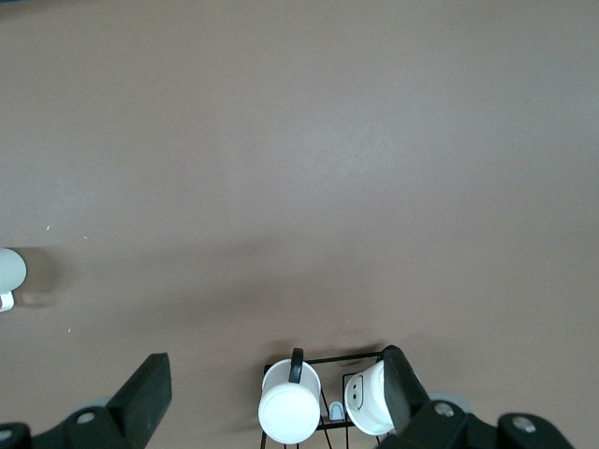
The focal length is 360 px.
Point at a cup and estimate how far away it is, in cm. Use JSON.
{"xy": [290, 401], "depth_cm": 50.0}
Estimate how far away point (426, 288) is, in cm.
63.3
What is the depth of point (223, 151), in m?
0.604
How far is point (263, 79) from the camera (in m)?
0.591
